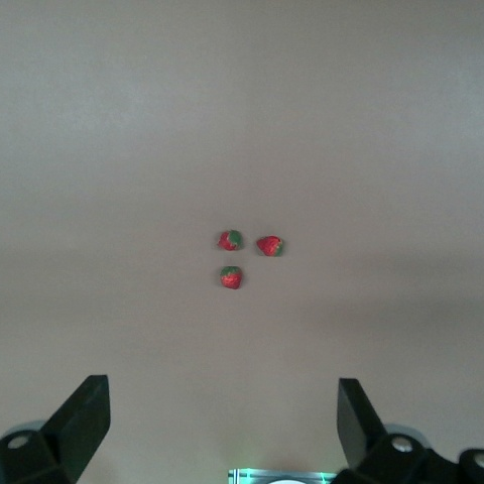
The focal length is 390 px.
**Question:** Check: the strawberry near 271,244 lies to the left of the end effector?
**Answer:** no

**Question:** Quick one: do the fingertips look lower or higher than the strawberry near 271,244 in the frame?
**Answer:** In the frame, the fingertips appear lower than the strawberry near 271,244.

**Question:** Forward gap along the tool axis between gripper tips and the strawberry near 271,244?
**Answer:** Something like 41.7cm.

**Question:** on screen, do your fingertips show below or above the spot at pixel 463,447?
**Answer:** In the photo, the fingertips are above the spot at pixel 463,447.

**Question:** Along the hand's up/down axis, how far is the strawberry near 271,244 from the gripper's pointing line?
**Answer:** 1.0cm up in the tool frame.

